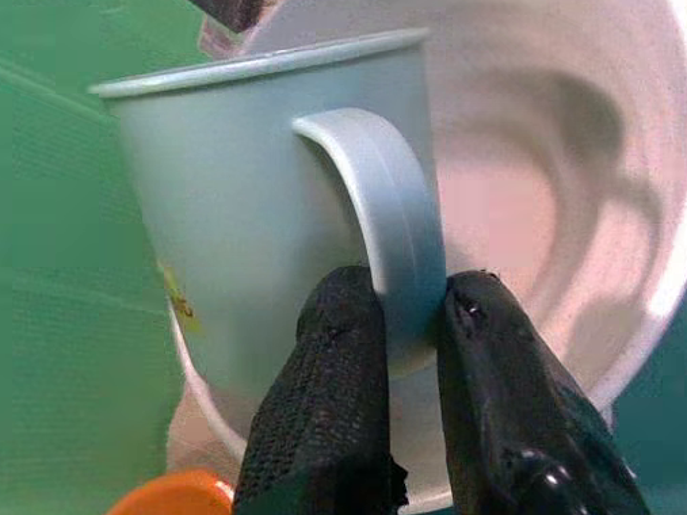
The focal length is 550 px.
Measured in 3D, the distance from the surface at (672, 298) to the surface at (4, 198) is 233 mm.
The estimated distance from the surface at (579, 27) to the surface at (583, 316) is 73 mm.
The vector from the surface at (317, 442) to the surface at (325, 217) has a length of 54 mm.
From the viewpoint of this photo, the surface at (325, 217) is 107 mm away.
